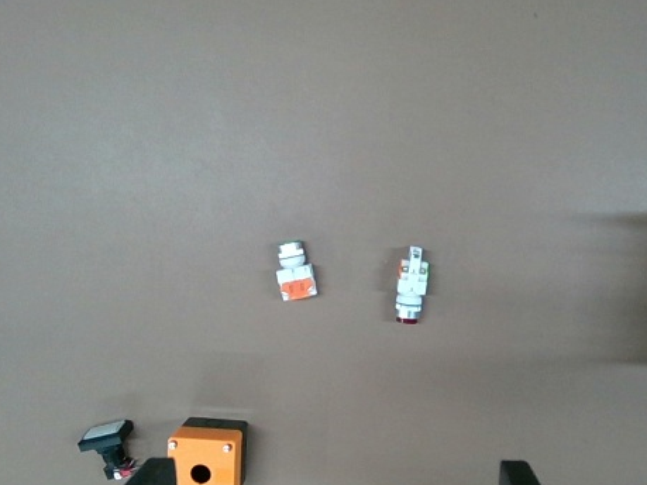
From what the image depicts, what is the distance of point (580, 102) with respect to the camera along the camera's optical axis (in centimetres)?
59.0

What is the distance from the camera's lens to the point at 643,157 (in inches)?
23.07

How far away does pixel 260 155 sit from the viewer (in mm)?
617

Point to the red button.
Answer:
(410, 285)

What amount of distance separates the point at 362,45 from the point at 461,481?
19.98 inches

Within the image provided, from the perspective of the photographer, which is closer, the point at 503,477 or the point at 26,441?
the point at 503,477

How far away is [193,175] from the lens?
2.045 feet

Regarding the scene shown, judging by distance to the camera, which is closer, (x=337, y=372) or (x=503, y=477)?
(x=503, y=477)

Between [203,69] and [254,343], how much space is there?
0.305 metres

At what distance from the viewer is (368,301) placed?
0.615 m

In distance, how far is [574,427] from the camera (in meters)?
0.600

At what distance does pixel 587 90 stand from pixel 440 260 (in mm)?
245

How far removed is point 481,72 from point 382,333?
1.009ft

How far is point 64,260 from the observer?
0.637m

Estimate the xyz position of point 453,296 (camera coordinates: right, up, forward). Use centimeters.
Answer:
(14.7, -6.2, 60.7)

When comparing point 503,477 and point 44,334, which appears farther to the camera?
point 44,334

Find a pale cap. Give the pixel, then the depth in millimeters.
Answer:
(107,439), 613 millimeters

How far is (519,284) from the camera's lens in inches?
23.66

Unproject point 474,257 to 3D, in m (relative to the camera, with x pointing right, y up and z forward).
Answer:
(0.170, -0.017, 0.604)
